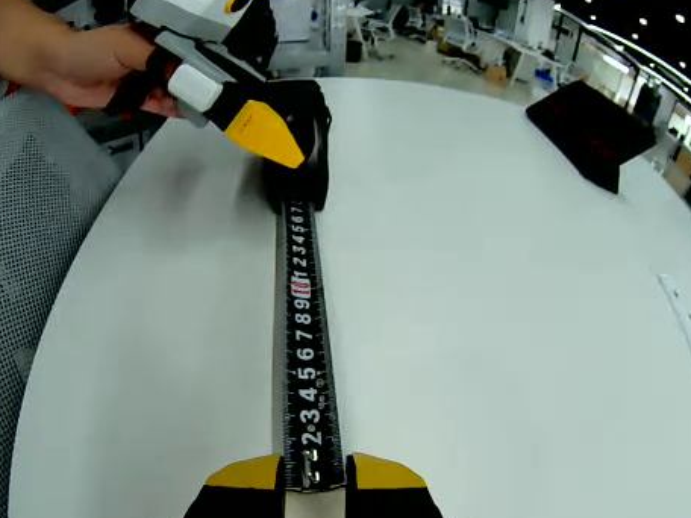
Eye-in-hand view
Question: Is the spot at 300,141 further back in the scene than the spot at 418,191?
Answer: No

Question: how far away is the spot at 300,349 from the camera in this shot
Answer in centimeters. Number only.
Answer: 14.0

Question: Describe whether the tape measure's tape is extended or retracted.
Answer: The tape is extended across the table.

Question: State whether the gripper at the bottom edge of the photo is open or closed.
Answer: Closed on the tape's end

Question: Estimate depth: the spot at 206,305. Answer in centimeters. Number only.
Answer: 17.3

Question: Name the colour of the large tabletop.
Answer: White

